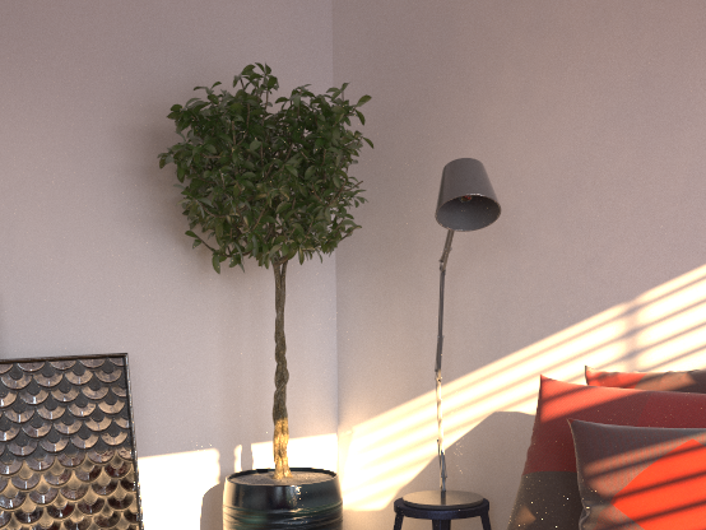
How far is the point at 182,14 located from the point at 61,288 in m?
1.13

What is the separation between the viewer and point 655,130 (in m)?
3.54

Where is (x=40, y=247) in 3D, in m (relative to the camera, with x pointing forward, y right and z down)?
(3.92, -1.06, -0.05)

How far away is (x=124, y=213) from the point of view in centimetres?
413

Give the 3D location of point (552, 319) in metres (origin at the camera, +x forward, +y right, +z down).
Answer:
(3.85, 0.69, 0.19)

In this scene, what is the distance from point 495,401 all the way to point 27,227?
173 cm

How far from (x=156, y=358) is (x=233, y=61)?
3.88ft

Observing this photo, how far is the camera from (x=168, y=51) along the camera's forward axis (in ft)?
14.0

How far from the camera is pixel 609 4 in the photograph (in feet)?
12.1

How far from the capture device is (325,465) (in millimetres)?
4694

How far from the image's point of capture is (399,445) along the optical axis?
4.45m

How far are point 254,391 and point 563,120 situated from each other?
1.61m

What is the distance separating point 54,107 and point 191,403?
117 centimetres

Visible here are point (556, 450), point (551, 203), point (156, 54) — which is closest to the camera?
point (556, 450)

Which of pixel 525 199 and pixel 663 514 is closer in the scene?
pixel 663 514

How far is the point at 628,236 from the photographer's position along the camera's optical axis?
3.61 m

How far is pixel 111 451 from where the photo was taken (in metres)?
3.84

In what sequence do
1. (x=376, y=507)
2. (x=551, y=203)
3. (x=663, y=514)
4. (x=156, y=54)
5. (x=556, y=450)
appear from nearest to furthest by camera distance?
(x=663, y=514) < (x=556, y=450) < (x=551, y=203) < (x=156, y=54) < (x=376, y=507)

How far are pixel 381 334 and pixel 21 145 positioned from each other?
60.4 inches

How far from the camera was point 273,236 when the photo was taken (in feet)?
13.7

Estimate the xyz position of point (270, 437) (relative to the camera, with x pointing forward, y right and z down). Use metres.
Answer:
(4.52, -0.33, 0.69)

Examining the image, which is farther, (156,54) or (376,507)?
(376,507)
